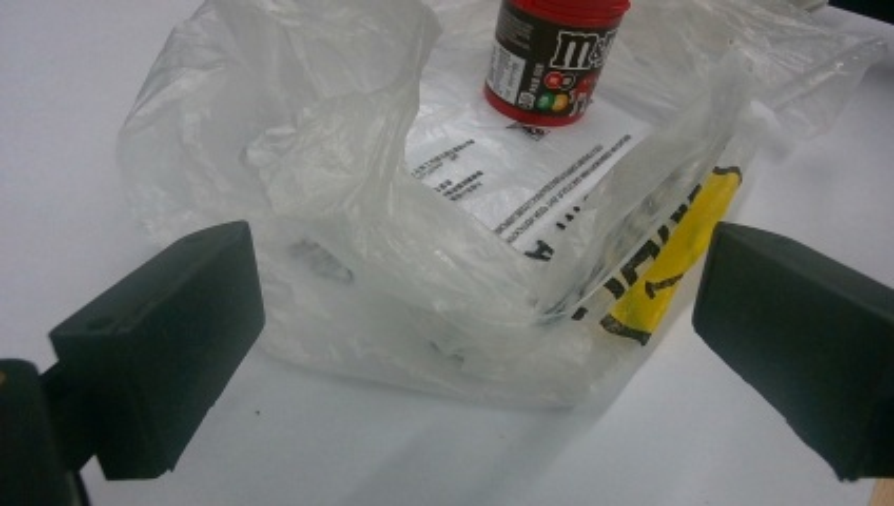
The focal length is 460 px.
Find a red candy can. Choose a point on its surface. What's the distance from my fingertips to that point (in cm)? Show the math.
Where the fingertips would meet: at (467, 232), depth ≈ 10.8 cm
Red candy can: at (553, 53), depth ≈ 23.5 cm
Forward = object depth - fingertip depth = 23.5 - 10.8 = 12.7 cm
Right of the fingertips ≈ 5.0 cm
Down from the fingertips ≈ -9.8 cm
Distance = √(forward² + right² + down²) = √(12.7² + 5.0² + (-9.8)²) = 16.8 cm
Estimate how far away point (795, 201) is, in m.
0.253
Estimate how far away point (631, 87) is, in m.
0.299
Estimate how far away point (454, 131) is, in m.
0.252
